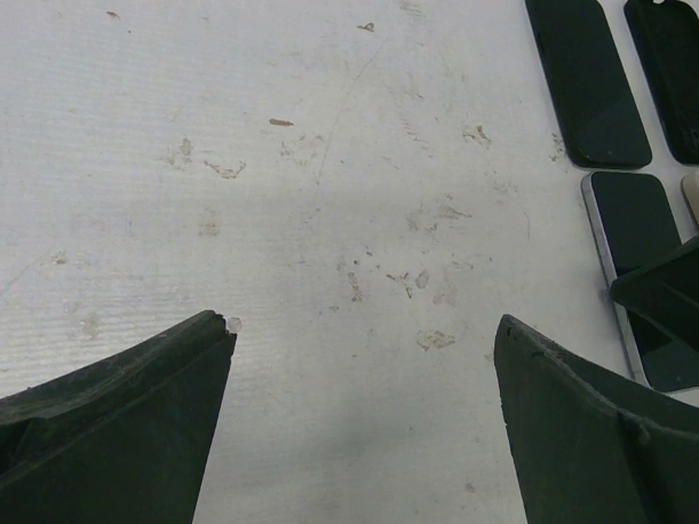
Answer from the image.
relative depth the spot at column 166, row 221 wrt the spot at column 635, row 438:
6.7 in.
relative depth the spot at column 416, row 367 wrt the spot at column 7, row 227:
1.5 in.
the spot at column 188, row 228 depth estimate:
9.2 in.
